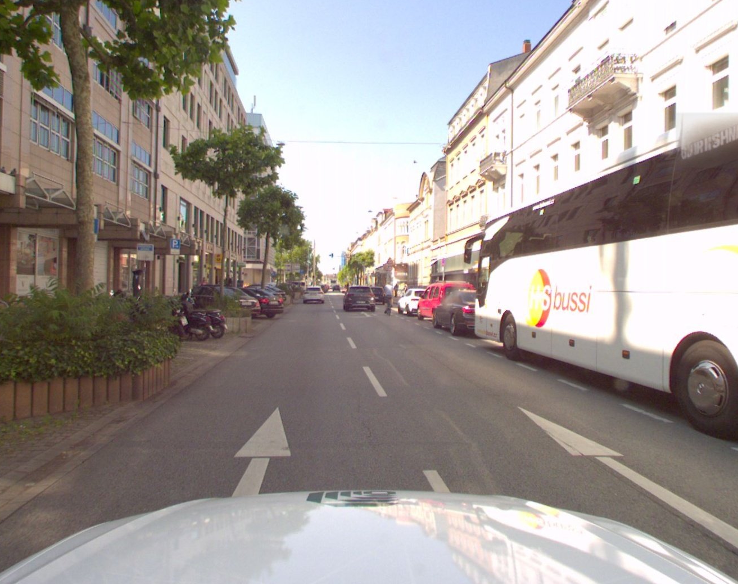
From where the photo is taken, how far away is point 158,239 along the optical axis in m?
29.0

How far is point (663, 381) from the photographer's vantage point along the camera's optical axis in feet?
22.3

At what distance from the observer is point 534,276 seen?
1081 cm

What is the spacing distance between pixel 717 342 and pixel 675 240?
4.28 feet

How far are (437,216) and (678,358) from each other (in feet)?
181

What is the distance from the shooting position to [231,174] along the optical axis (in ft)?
60.0

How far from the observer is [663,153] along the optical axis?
277 inches

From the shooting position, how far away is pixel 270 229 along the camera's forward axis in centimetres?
2939

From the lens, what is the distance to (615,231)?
8.00 meters

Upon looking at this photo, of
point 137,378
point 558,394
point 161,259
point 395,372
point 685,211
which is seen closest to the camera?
point 685,211

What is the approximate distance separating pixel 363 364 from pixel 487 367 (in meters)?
2.42

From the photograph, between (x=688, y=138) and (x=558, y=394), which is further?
(x=558, y=394)

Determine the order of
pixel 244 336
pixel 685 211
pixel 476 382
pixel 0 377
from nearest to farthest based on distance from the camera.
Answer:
pixel 0 377 → pixel 685 211 → pixel 476 382 → pixel 244 336

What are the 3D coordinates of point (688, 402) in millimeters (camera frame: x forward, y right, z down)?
(6395, 3612, 1233)

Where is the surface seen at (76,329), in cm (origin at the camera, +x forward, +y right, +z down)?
(661, -364, 46)

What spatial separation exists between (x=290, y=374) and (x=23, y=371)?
14.5ft

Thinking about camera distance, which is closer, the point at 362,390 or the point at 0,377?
the point at 0,377

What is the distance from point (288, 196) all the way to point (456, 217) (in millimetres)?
23165

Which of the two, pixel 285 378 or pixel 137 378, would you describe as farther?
pixel 285 378

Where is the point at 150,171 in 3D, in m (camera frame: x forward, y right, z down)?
(33.84, -13.87, -7.53)

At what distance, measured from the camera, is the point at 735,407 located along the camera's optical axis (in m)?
5.68

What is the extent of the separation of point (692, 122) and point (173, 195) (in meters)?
39.5

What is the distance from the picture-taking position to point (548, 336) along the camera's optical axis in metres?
10.0
